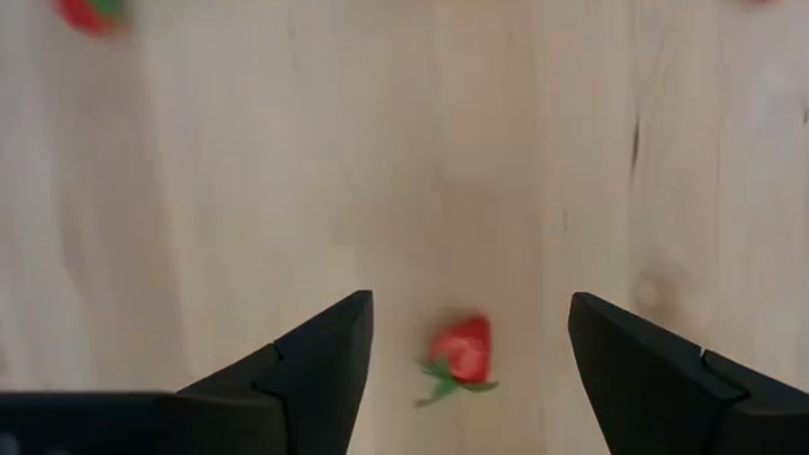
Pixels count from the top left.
Only counting the approach direction, the toy strawberry located at (459, 352) is forward of the fingertip plane by seven centimetres.
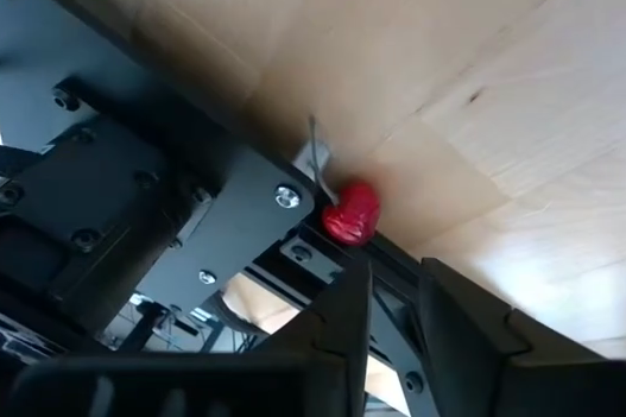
Only counting the approach direction, the red berry located at (352, 213) is forward of the fingertip plane by four centimetres.
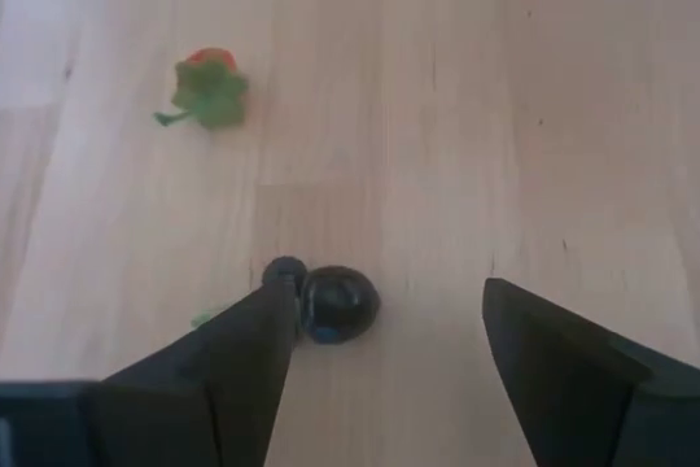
Only counting the approach direction, the dark berry located at (336, 304) is forward of the fingertip plane by one centimetre.
